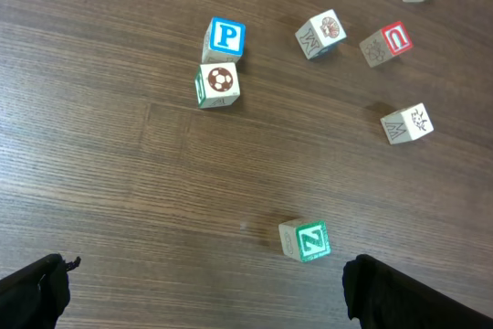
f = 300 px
fingertips to the arch-letter cube at x=224, y=41, forward component along the gripper's pointing direction only?
Depth-wise, along the approach, the arch-letter cube at x=224, y=41 lies in front of the fingers by 20.1 cm.
The arch-letter cube at x=224, y=41: lateral and vertical shift needed to align the TCP?
Before approaching the arch-letter cube at x=224, y=41, the arm must first move 1.1 cm right and 5.6 cm up.
